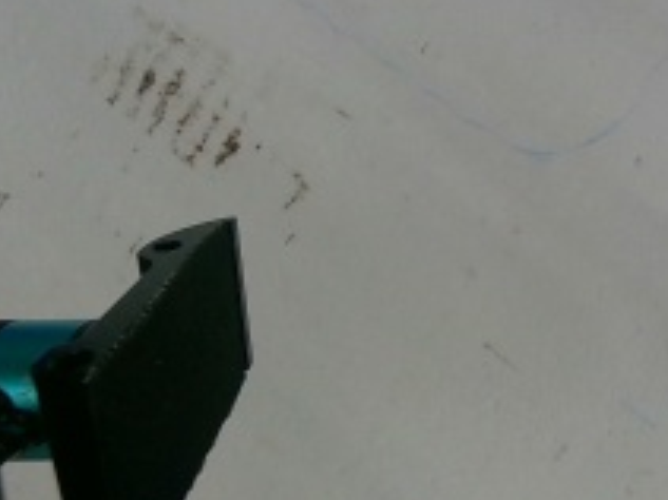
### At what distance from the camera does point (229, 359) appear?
Roughly 10.4 cm.

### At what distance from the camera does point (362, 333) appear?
Roughly 26.0 cm.

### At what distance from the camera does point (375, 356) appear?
Roughly 25.8 cm.

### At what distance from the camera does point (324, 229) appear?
Roughly 26.5 cm.

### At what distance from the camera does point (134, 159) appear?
Roughly 29.0 cm.

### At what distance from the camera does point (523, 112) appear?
Roughly 24.2 cm.

